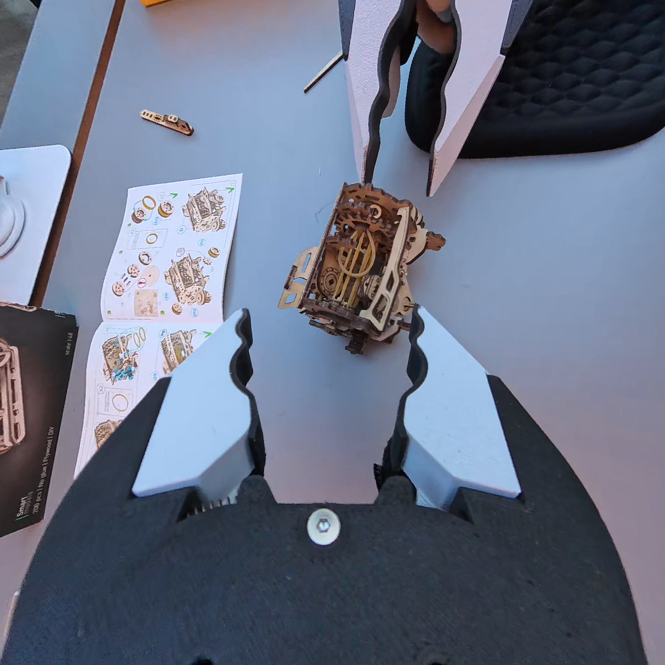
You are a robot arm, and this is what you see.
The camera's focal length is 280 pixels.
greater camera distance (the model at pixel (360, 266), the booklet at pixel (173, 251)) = the booklet
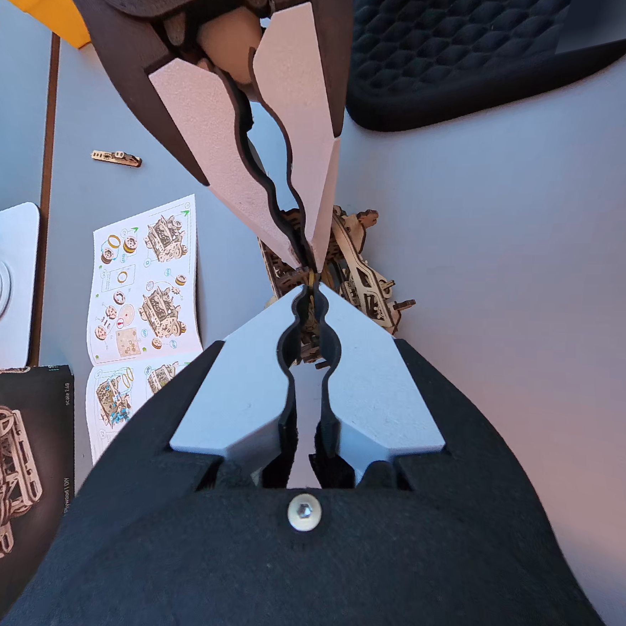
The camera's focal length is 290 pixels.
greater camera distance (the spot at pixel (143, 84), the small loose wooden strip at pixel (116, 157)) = the small loose wooden strip at pixel (116, 157)
